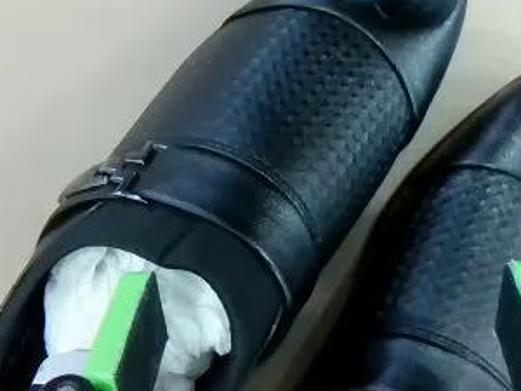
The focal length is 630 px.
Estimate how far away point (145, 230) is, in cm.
16.2
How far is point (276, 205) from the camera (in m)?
0.180
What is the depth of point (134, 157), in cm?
18.3
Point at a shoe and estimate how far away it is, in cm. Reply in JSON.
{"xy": [238, 183], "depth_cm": 17.8}
